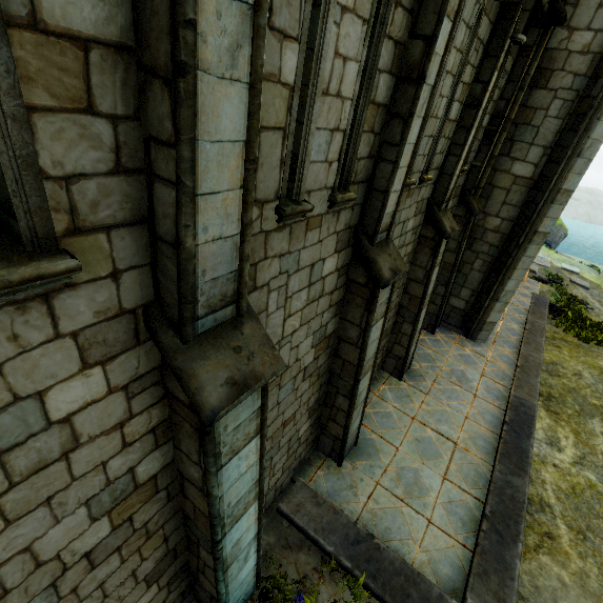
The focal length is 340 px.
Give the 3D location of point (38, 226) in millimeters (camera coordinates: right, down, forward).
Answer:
(-1293, -366, 1700)

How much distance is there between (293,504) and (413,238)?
19.4ft

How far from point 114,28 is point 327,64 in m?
1.85

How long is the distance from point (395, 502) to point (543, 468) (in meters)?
4.24

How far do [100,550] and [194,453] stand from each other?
1158 millimetres

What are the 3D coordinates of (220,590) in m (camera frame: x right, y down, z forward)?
(-0.96, 3.45, 3.96)

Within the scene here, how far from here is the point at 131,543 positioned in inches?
128

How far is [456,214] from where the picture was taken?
10.1 metres

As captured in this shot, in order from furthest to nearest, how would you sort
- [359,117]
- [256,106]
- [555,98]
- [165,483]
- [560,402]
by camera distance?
[560,402]
[555,98]
[359,117]
[165,483]
[256,106]

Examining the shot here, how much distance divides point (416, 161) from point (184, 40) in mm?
4953

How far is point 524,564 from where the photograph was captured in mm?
6005

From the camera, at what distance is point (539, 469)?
7839mm

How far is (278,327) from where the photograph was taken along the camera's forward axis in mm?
4072

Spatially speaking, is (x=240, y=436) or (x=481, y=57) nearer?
(x=240, y=436)

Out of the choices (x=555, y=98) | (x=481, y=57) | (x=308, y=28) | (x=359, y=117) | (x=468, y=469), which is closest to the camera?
(x=308, y=28)

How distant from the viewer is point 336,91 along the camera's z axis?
10.4 feet

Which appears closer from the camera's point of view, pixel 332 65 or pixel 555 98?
pixel 332 65

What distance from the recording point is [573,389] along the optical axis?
1055 cm

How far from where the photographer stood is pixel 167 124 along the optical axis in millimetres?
1776

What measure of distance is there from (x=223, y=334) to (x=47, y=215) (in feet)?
4.54

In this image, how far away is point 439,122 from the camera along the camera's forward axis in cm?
580

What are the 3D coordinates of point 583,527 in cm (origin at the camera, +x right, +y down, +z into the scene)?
(590, 473, 678)

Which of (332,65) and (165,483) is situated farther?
(165,483)
